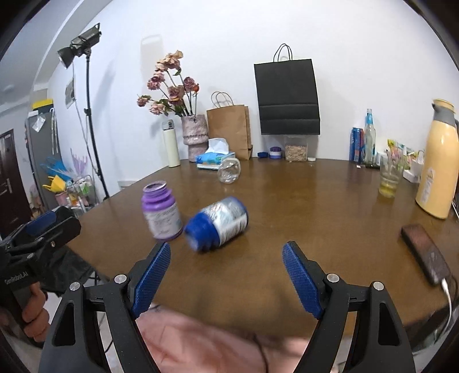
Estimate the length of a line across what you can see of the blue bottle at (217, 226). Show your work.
Real size ≈ 6.3 cm
Edge pixels: (205, 207), (227, 241)
Size in pixels = √((227 - 205)² + (241 - 207)²) = 40 px
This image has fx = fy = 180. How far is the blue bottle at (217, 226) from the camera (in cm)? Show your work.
Distance = focal length × real size / size in pixels = 180 × 6.3 / 40 = 28.4 cm
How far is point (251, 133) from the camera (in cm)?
84.1
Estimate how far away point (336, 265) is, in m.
0.21
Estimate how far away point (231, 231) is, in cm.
27.4
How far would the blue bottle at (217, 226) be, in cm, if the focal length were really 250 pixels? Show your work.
Distance = focal length × real size / size in pixels = 250 × 6.3 / 40 = 39.4 cm
